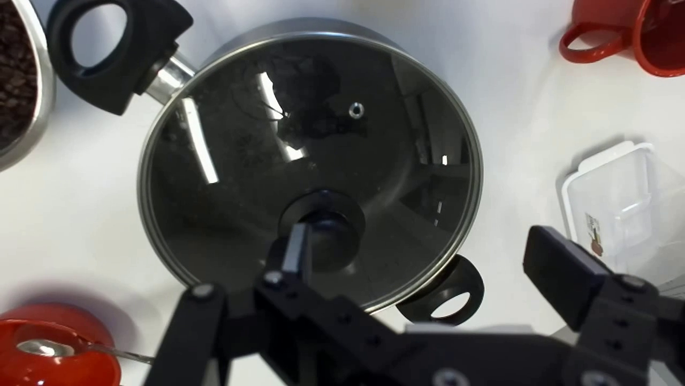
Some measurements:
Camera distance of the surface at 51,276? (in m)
0.409 m.
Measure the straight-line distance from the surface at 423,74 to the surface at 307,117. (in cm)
7.7 cm.
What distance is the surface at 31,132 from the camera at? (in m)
0.264 m.
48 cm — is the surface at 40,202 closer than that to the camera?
Yes.
